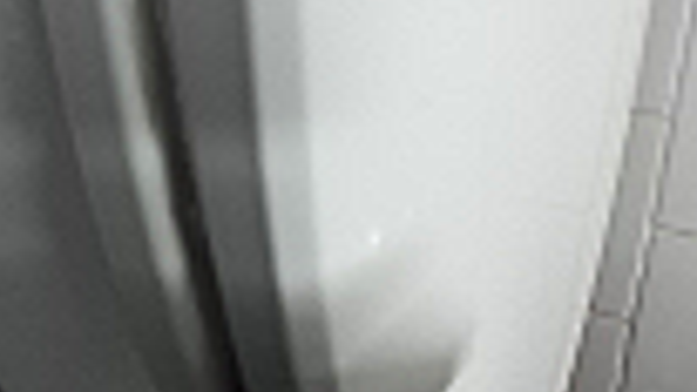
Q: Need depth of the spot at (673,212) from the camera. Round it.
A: around 43 centimeters
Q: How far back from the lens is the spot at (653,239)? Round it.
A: around 44 centimeters
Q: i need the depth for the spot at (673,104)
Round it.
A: around 42 centimeters
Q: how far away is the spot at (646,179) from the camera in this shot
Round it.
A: around 44 centimeters
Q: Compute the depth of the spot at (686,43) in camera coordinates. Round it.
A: around 41 centimeters
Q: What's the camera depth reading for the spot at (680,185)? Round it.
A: around 43 centimeters
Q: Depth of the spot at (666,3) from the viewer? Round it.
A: around 41 centimeters
